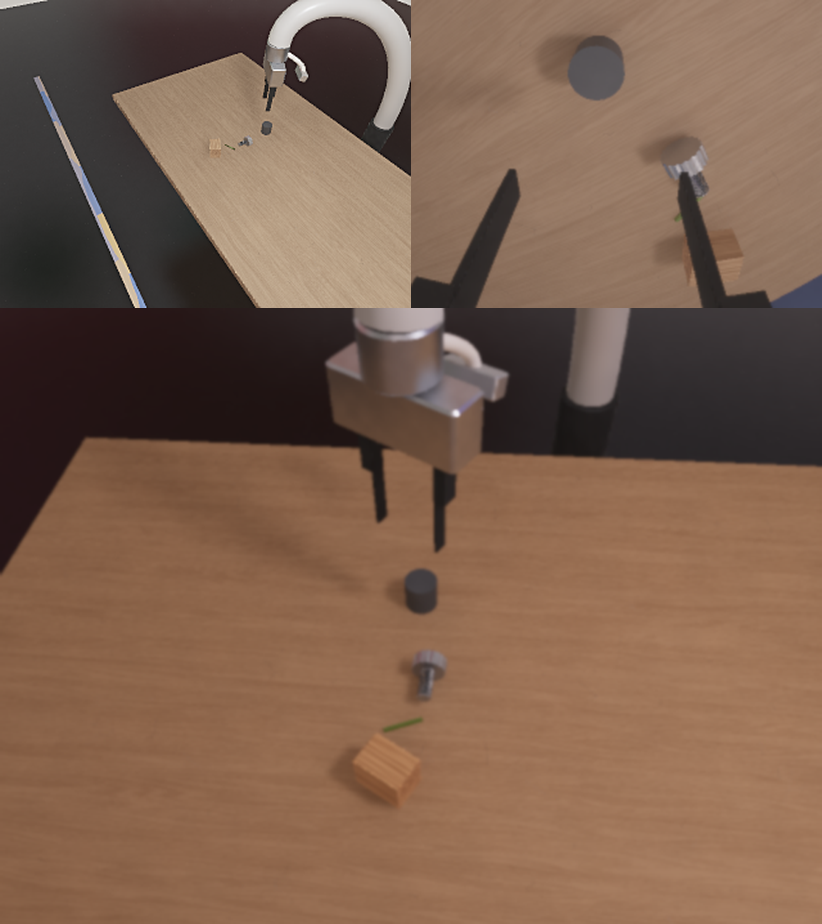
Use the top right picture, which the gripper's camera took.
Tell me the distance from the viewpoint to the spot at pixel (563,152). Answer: 12 inches.
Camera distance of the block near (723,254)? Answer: 13 inches.
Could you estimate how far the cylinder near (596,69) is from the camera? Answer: 9 inches.
